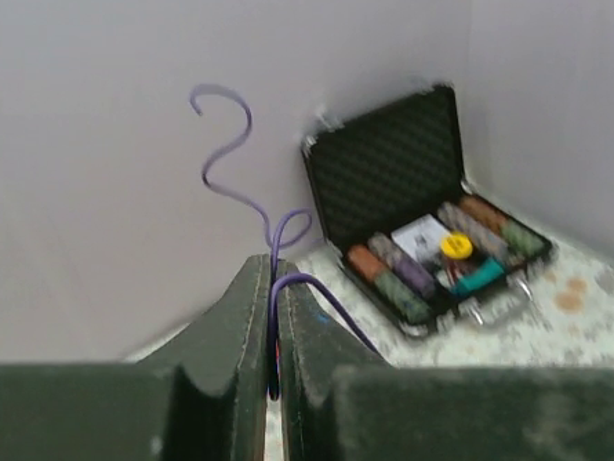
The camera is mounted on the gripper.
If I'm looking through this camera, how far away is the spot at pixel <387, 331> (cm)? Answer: It's roughly 84.4 cm from the lens.
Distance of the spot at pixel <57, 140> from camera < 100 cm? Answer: yes
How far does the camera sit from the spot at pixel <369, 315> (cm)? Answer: Roughly 87.2 cm from the viewpoint.
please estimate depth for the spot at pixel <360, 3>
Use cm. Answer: I'd estimate 80.5 cm.
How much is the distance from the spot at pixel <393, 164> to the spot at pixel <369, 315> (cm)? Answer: Roughly 26.5 cm.
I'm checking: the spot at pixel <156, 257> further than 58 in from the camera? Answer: no
